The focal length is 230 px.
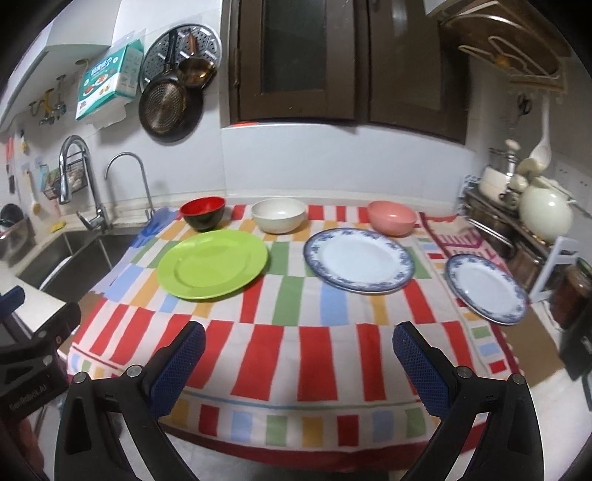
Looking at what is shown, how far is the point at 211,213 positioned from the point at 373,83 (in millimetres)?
554

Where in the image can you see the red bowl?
(202, 213)

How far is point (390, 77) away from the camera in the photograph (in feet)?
1.51

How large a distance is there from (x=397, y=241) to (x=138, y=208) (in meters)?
0.81

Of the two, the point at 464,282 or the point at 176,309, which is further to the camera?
the point at 464,282

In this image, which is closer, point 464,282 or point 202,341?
point 202,341

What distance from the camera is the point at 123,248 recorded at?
1.950 feet

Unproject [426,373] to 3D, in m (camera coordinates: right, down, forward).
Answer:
(0.049, 0.047, 0.070)

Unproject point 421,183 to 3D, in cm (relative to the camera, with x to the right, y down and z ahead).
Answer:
(35.1, -20.5, 56.9)

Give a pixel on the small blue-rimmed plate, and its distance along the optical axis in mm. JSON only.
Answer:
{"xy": [487, 287], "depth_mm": 343}

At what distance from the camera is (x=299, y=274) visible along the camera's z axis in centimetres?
39.0

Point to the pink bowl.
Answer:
(392, 217)

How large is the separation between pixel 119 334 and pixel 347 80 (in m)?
0.67

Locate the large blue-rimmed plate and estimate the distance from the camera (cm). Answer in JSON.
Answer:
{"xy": [359, 259], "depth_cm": 42.4}

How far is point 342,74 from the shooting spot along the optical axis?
401 millimetres

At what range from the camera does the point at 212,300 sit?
0.33 metres

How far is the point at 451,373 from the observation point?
6.2cm

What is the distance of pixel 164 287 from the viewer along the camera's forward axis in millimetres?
329

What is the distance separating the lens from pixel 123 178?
59.0 cm

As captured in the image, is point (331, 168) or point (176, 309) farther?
point (331, 168)

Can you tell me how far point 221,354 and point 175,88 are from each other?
61.3 cm

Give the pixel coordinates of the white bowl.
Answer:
(278,215)
